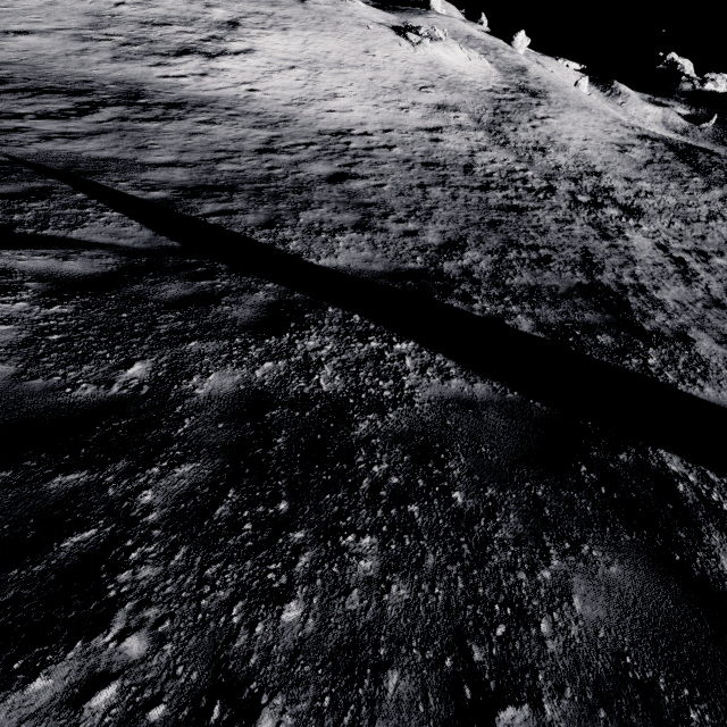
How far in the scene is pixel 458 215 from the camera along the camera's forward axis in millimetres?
10828

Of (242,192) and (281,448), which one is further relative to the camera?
(242,192)

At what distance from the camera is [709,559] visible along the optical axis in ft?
7.59

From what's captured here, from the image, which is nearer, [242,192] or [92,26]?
[242,192]

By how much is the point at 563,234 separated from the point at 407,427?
11213 mm

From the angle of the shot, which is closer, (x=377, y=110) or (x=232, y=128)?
(x=232, y=128)

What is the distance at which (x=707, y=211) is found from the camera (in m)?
19.4

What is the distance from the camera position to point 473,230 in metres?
9.92

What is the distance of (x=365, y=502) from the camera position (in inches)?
86.2

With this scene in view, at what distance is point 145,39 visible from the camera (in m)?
19.9

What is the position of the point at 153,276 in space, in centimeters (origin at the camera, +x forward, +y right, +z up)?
(468, -270, 112)

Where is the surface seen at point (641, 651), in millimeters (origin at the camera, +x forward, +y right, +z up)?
(1697, 1297, -1345)

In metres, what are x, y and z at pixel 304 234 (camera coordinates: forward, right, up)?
(7.32, -1.18, 2.60)

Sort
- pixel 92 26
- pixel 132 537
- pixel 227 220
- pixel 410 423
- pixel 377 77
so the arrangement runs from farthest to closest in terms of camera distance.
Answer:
pixel 377 77, pixel 92 26, pixel 227 220, pixel 410 423, pixel 132 537

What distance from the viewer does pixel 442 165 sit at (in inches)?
617

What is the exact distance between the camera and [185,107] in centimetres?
1481

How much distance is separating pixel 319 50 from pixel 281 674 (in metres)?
33.4

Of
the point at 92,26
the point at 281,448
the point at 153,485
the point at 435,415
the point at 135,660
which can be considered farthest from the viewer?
the point at 92,26

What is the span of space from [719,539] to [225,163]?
43.1 feet

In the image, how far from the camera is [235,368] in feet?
10.6

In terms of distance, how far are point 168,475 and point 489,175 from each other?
17.9m

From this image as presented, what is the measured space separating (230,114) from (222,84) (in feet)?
15.0

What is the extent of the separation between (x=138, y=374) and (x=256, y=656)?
228 cm
